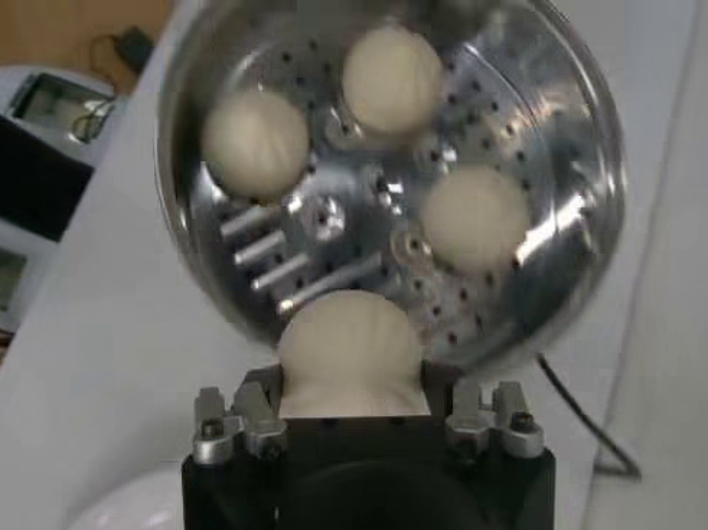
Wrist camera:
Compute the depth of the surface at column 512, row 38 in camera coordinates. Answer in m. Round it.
Approximately 0.35 m.
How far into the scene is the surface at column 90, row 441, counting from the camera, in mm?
Close to 438 mm.
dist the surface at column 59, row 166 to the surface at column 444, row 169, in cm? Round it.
About 86 cm, straight-line.
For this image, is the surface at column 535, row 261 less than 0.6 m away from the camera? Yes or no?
Yes.
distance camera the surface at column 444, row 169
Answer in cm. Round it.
36 cm.
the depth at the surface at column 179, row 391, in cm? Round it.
Close to 46 cm.
